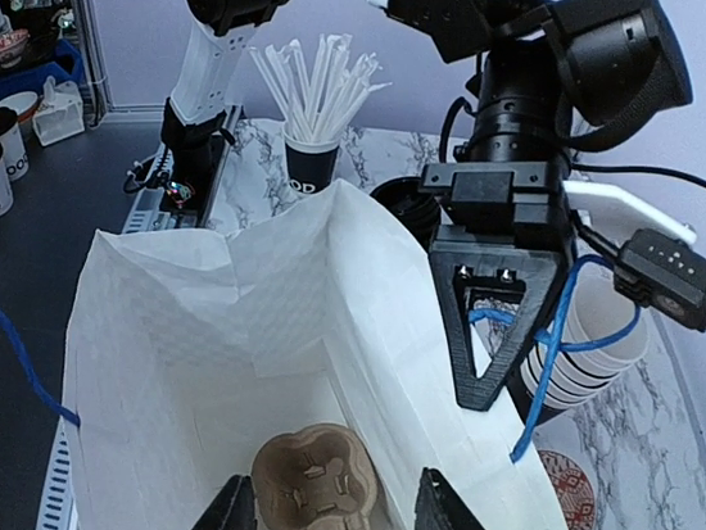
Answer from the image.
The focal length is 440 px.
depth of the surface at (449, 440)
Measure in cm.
About 19.8cm
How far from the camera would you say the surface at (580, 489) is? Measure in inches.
About 15.0in
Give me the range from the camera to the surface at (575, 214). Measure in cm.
About 18.6cm
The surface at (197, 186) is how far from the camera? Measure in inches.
About 25.4in
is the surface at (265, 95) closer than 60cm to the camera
No
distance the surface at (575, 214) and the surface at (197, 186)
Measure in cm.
About 58.0cm
